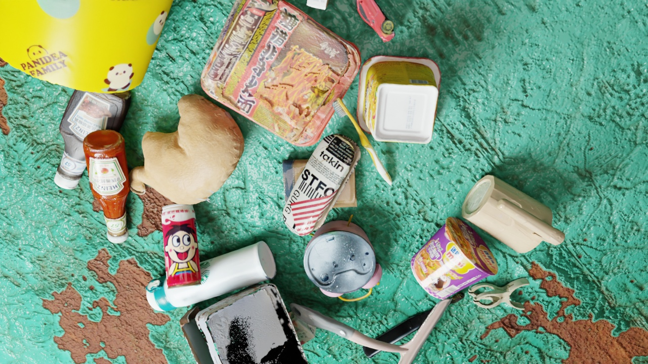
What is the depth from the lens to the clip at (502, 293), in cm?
79.6
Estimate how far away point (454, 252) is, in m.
0.693
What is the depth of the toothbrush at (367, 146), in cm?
68.3
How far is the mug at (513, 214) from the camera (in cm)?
69.1
